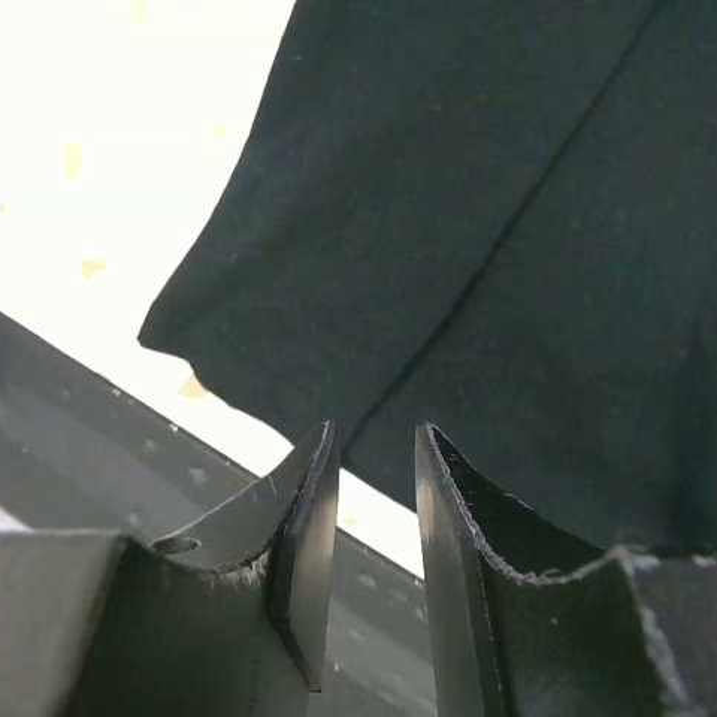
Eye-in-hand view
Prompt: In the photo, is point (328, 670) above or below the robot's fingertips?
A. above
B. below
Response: B.

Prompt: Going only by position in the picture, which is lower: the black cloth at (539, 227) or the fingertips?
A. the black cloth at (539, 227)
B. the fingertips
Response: B.

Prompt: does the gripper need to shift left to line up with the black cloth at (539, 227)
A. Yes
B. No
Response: B.

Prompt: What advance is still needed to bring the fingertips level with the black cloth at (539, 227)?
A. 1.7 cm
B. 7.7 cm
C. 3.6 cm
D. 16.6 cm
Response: B.

